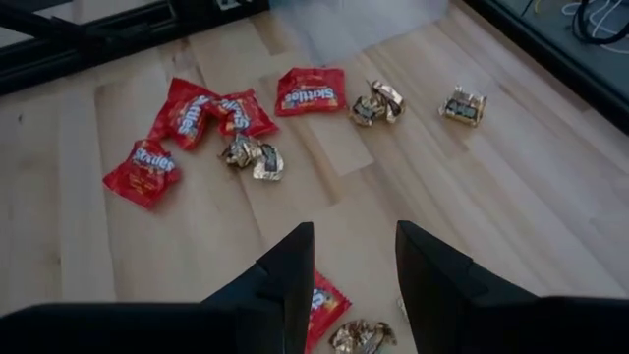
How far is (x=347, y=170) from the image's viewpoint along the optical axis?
33.2cm

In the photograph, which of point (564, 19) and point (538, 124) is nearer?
point (538, 124)

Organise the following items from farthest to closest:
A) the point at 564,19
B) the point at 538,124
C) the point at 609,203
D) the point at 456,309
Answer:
the point at 564,19 > the point at 538,124 > the point at 609,203 > the point at 456,309

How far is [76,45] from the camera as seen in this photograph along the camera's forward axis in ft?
1.357

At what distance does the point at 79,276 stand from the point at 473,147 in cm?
40.6

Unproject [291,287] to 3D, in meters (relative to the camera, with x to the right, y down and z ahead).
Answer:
(-0.005, 0.023, 0.066)

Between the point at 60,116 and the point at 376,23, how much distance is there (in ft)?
1.417

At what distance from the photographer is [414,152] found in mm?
338

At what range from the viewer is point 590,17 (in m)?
1.683

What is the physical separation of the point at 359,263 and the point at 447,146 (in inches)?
6.30

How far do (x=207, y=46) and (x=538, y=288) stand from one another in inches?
18.52

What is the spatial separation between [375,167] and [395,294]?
12.6 cm

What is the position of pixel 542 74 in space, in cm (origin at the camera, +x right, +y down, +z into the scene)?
(27.4, -12.6, 38.5)

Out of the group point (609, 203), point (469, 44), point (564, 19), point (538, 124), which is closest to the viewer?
point (609, 203)

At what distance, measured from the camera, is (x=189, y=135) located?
13.86 inches

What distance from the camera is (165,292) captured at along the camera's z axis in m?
0.280

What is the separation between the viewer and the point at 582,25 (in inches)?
64.76

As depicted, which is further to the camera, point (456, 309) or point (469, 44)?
point (469, 44)

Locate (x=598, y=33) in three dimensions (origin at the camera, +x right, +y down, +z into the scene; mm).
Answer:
(1440, -736, 1619)

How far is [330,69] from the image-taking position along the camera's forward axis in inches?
15.63

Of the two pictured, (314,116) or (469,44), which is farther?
(469,44)

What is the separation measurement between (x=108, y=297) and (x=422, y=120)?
357mm

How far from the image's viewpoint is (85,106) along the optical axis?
0.400 metres
